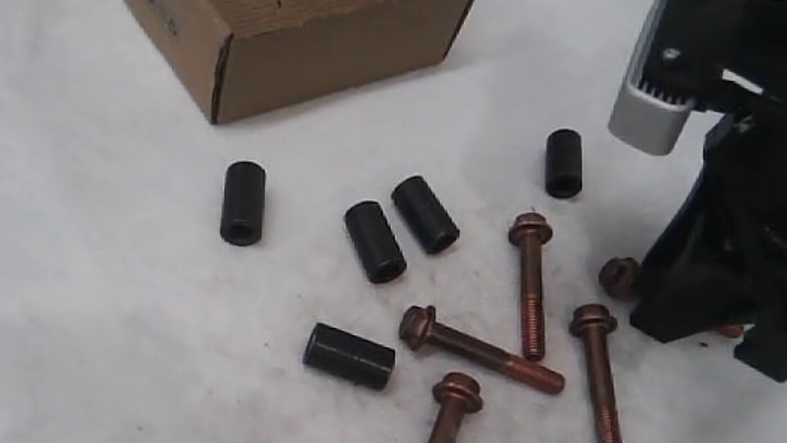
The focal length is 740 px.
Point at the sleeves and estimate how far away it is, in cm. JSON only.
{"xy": [373, 241], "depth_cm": 31.7}
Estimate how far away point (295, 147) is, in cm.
35.5
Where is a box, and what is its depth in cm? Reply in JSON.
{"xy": [302, 39], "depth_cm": 33.3}
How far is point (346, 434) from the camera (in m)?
0.282
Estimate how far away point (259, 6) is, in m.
0.402
